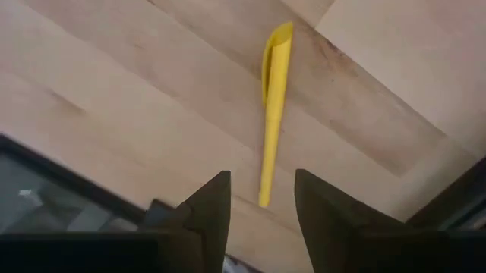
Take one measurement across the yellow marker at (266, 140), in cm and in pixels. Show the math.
True size ≈ 13.9 cm
Edges: (259, 205), (280, 25)
Size in the image = √((280 − 259)² + (205 − 25)²) = 181 px
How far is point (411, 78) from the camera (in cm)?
16.8
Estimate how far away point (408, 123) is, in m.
0.182
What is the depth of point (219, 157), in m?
0.197
